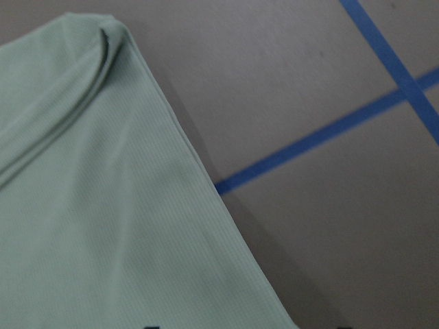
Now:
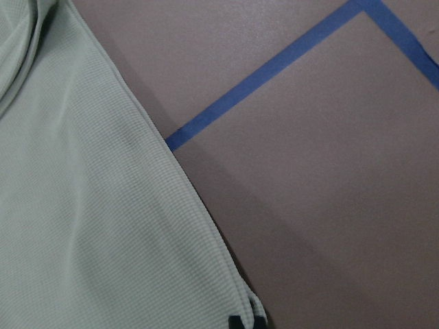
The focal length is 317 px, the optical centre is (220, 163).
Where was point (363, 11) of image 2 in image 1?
[406, 100]
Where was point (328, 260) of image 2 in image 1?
[352, 317]
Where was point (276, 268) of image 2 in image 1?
[305, 317]
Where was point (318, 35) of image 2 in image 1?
[364, 115]
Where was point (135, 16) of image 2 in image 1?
[195, 65]
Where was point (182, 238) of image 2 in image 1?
[223, 279]
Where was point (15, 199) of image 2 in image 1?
[65, 217]
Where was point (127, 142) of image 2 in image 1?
[179, 184]
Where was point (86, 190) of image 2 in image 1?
[136, 221]
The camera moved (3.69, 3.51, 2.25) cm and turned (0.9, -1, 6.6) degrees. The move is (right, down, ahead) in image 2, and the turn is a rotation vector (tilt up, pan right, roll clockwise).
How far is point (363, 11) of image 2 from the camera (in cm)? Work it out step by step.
In image 1: (406, 100)
Lens distortion: small
Corrected for the turn = (406, 100) rotated by (-0.9, 1, -6.6) degrees = (405, 83)
Shift in y = 83 - 11 = 72 px
Pixels from centre = 83 - 163 = -80 px
Depth = (focal length × move down - pixels from centre × move ahead) / shift = (317 × 3.51 - (-80) × 2.25) / 72 = (1112.67 - (-180)) / 72 = 1292.67 / 72 = 18.0 cm
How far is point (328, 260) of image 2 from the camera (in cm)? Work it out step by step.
In image 1: (352, 317)
Lens distortion: small
Corrected for the turn = (352, 317) rotated by (-0.9, 1, -6.6) degrees = (377, 308)
Shift in x = 377 - 328 = 49 px
Pixels from centre = 377 - 220 = 157 px
Depth = (focal length × move right - pixels from centre × move ahead) / shift = (317 × 3.69 - 157 × 2.25) / 49 = (1169.73 - 353.25) / 49 = 816.48 / 49 = 16.7 cm
